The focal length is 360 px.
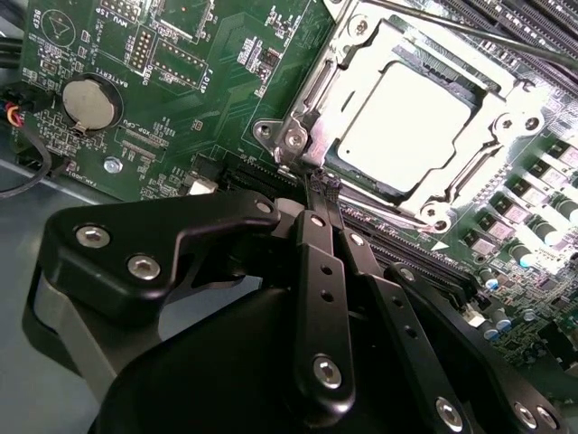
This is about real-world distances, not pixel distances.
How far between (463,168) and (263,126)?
8.7 cm

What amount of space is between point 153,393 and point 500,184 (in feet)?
0.529

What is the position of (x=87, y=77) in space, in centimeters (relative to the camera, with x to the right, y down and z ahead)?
(-7.7, -5.3, 13.6)

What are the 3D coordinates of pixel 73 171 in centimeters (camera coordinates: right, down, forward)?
(-9.7, -1.9, 16.1)

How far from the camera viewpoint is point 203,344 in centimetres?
6.9

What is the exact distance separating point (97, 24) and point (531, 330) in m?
0.263

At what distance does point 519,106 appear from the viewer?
0.455 ft

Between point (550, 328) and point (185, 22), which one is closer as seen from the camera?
point (185, 22)

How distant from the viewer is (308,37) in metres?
0.131

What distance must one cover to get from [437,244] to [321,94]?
0.313ft

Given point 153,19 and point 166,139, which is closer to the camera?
point 153,19

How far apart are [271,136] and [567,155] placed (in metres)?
0.122

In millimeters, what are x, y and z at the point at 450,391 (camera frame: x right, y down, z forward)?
(32, 35, 70)

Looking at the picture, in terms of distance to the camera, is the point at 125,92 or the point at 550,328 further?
the point at 550,328

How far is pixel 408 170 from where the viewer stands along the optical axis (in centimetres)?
14.9

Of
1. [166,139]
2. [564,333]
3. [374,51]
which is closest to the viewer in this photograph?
[374,51]

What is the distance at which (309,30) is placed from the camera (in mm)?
130

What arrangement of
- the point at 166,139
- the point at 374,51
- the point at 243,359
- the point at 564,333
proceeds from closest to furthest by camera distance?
the point at 243,359 → the point at 374,51 → the point at 166,139 → the point at 564,333

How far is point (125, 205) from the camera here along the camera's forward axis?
0.087 meters

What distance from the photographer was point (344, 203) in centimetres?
16.5

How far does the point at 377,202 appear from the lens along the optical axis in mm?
161

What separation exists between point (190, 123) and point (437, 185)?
0.108 m

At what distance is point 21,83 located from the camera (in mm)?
138
